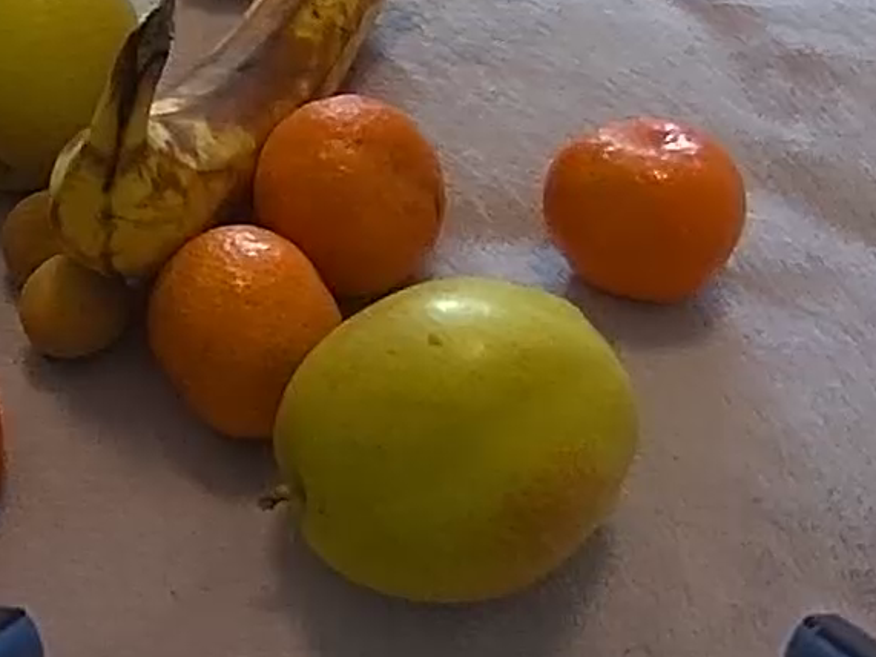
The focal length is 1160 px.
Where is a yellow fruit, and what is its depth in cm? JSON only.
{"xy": [454, 441], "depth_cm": 20.6}
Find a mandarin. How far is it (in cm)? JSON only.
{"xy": [643, 198], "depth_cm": 26.3}
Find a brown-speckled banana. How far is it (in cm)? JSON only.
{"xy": [157, 171], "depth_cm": 23.5}
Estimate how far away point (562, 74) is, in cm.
32.5
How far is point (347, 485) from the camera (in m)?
0.21
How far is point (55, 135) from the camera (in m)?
0.28
